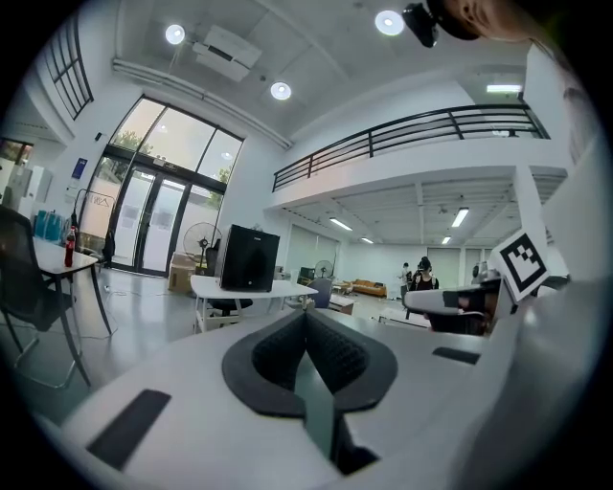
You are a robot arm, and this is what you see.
Looking through the camera, point (x=371, y=162) is about 234 cm away.
In the depth comparison of point (x=270, y=116) and point (x=388, y=312), the closer one is point (x=388, y=312).
In camera coordinates, point (x=232, y=280) has a depth of 110 cm.
The distance from the camera to point (x=292, y=282) is 175 cm.
The segment joining point (x=232, y=280) and point (x=363, y=192) has a length of 323 cm.
The distance separating point (x=270, y=116) and point (x=388, y=312) is roughly 667 cm.
In camera coordinates, point (x=298, y=175) has a depth of 415 cm.
